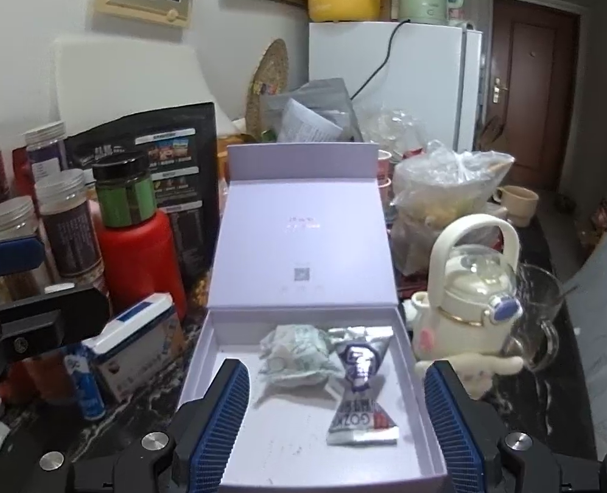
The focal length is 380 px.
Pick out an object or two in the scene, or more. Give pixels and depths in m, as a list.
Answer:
- pale green printed packet [293, 357]: 0.368 m
- cream kettle-shaped bottle [473, 290]: 0.292 m
- open lavender box [321, 491]: 0.233 m

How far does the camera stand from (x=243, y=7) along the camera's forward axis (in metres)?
0.825

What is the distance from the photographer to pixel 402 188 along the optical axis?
525 millimetres

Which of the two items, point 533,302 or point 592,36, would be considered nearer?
point 533,302

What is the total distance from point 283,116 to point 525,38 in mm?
3505

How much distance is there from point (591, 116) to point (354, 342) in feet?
11.309

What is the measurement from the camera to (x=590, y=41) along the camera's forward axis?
2328 mm

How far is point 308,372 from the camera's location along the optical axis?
1.187 ft

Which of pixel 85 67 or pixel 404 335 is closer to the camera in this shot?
pixel 404 335

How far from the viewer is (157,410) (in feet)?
1.180

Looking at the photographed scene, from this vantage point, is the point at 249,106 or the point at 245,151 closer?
the point at 245,151

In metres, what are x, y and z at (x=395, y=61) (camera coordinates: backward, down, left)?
(-0.950, -0.530, -0.249)

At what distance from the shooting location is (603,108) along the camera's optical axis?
2.189 m

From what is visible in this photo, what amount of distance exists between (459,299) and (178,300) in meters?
0.353

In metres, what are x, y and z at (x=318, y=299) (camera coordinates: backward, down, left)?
(-0.428, 0.060, -0.017)

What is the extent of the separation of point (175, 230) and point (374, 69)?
30.47 inches

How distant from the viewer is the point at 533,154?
3.252 meters

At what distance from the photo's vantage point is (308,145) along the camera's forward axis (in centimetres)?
53.5
